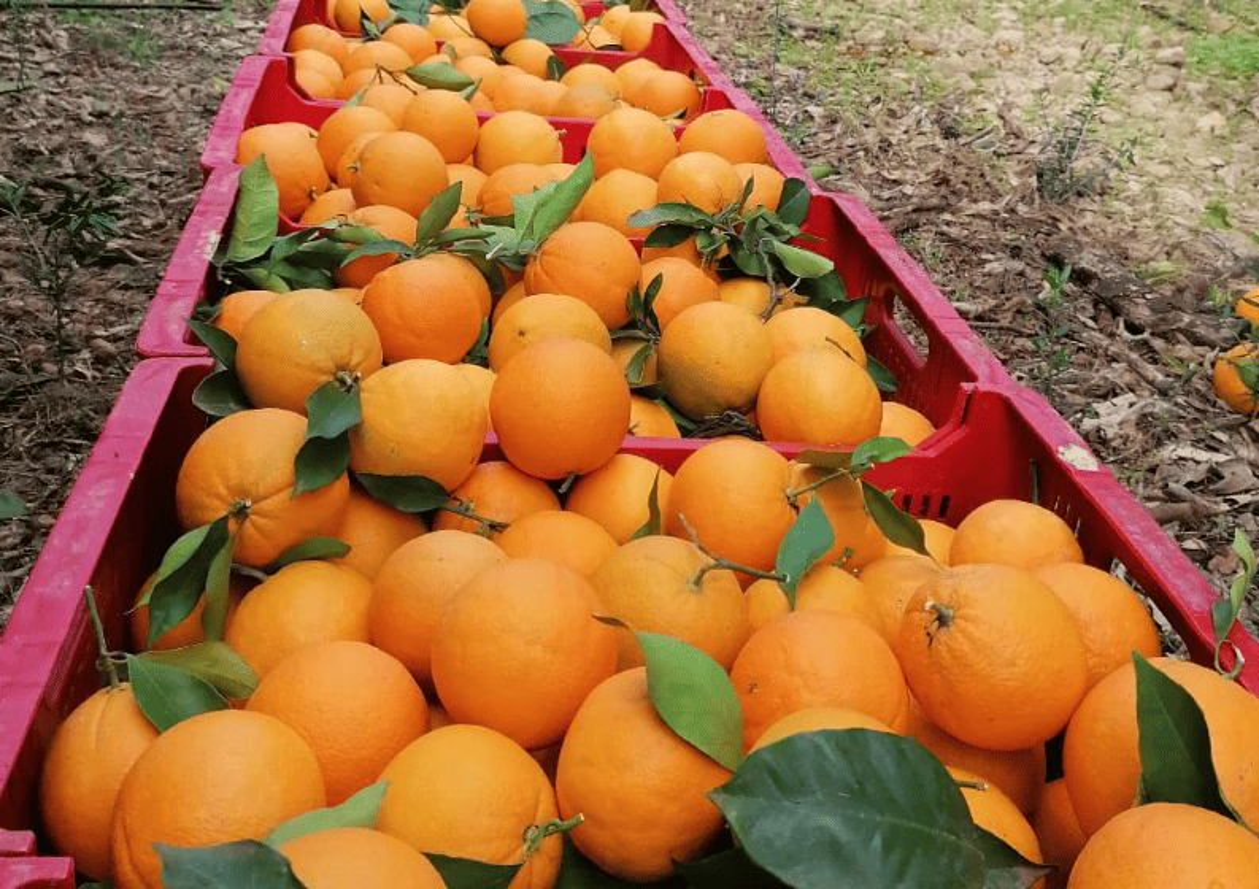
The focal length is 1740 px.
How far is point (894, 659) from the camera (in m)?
0.775
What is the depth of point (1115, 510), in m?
0.936
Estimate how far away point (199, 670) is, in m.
0.799
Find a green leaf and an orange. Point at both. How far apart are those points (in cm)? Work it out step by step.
Green leaf: at (1174, 745), depth ≈ 67.8 cm
Orange: at (635, 785), depth ≈ 69.9 cm
Gap across the image ≈ 21.0 cm
Depth gap = 69.9 - 67.8 = 2.1 cm
Distance = √(gap across the image² + depth gap²) = √(21.0² + 2.1²) = 21.1 cm
